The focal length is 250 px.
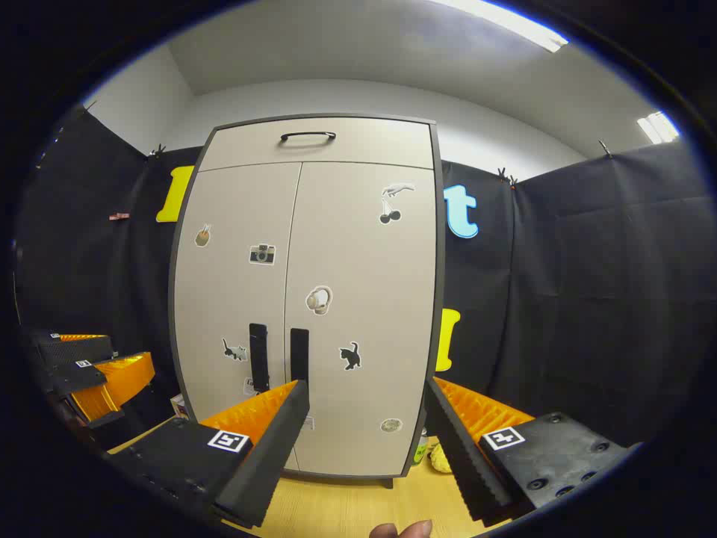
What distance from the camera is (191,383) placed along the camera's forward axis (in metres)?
0.385

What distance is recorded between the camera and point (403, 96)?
1123 millimetres

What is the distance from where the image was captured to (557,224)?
2.482 ft

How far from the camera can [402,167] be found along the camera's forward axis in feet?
1.497

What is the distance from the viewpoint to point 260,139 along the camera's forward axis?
451 mm

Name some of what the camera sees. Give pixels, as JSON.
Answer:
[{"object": "small green can", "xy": [420, 447]}]

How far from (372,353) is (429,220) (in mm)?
309

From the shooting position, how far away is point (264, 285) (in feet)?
1.434

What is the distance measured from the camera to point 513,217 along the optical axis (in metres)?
1.018

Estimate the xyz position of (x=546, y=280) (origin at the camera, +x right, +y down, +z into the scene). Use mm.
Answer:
(787, 49, 777)

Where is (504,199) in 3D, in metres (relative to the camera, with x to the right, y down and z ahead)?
(0.757, -0.416, 1.033)

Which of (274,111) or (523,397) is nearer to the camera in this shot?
(523,397)

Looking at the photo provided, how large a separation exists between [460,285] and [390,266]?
652mm

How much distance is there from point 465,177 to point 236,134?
103.6 centimetres

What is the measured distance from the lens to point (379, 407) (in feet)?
1.341

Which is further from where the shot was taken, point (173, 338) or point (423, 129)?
point (423, 129)

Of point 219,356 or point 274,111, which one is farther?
point 274,111

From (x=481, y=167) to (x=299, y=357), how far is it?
1309 millimetres
